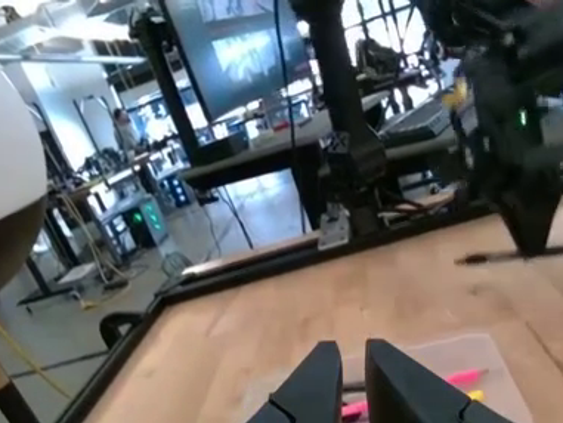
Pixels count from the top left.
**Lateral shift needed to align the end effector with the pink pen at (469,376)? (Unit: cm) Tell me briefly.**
I'd say 13.0 cm to the right.

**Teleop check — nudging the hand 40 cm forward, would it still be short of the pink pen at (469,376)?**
No

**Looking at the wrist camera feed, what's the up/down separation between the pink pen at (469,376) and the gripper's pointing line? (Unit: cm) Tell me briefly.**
Move 16.8 cm down.

